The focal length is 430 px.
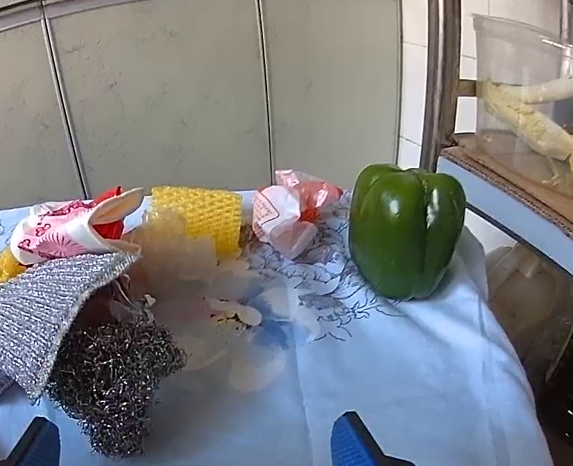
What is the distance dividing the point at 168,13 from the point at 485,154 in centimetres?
57.3

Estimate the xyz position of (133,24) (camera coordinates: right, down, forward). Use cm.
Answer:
(-24.5, -38.0, 66.3)

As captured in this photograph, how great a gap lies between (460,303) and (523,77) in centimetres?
31.2

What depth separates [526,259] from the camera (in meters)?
0.537

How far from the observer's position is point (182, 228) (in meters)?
0.277

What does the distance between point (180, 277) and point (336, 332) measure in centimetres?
11.1

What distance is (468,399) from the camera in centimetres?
21.5

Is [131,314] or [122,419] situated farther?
[131,314]

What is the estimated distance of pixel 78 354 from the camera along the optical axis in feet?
0.554

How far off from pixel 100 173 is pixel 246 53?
1.208 feet

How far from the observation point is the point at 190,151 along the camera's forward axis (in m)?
0.824

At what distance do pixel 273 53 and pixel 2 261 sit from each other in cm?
70.4

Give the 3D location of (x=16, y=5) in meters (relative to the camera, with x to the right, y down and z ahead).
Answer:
(-0.413, -0.409, 0.542)

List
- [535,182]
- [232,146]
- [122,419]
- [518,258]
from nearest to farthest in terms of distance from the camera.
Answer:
1. [122,419]
2. [535,182]
3. [518,258]
4. [232,146]

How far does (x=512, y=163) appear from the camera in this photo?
41.9 centimetres

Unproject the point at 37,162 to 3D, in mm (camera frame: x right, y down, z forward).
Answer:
(-439, -145, 677)

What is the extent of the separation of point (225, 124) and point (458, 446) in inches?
29.63

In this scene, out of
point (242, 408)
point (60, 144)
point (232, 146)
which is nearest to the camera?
point (242, 408)

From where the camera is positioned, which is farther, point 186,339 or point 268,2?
point 268,2

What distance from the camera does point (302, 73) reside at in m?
0.868

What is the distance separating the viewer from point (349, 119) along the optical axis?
3.209ft

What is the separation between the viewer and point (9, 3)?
525 mm

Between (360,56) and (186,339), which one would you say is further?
(360,56)
